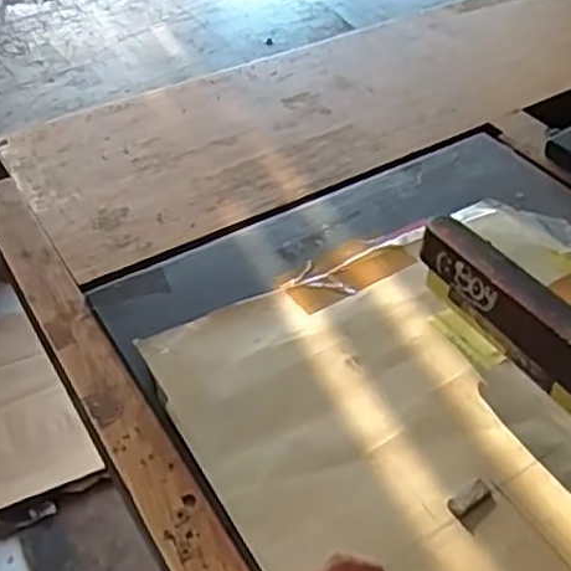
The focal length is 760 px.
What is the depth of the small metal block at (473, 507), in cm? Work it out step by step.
Opposite edges: (456, 519), (492, 485)
True span ≈ 2.7 cm
Apparent span = √((492 − 456)² + (519 − 485)²) = 50 px
Distance = focal length × true span ÷ apparent span = 760 × 2.7 ÷ 50 = 41.0 cm
